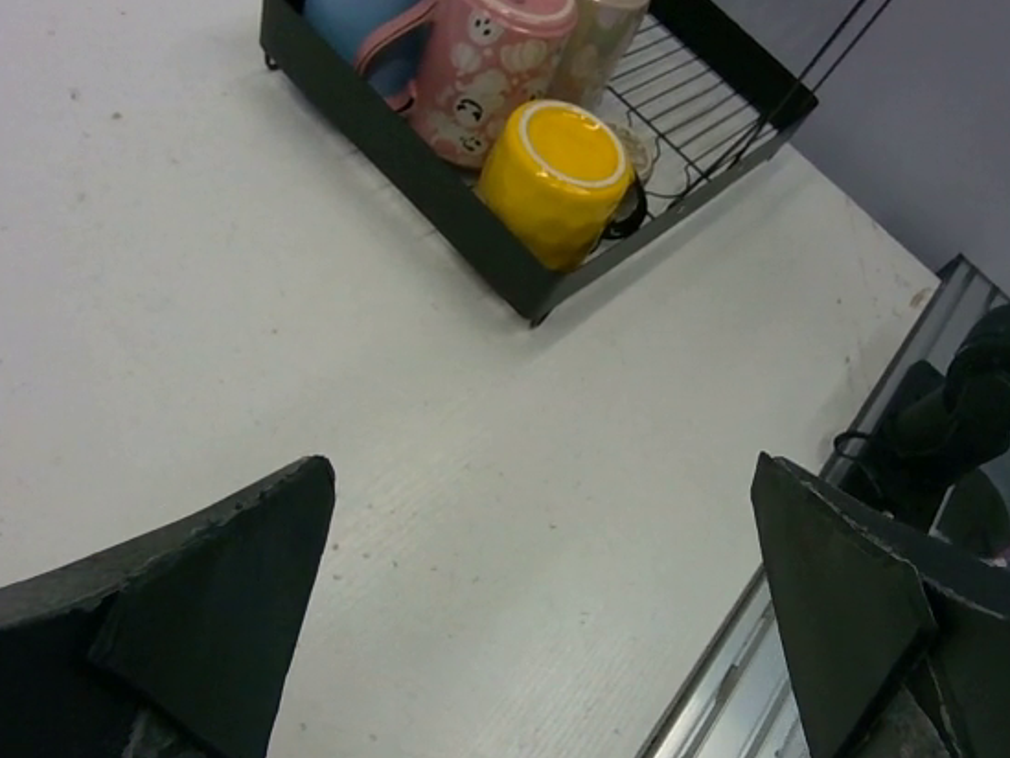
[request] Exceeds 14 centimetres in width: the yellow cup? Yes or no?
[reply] no
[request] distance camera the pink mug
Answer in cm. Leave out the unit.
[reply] 41.4
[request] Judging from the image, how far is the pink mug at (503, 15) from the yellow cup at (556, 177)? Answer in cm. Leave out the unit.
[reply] 10.0
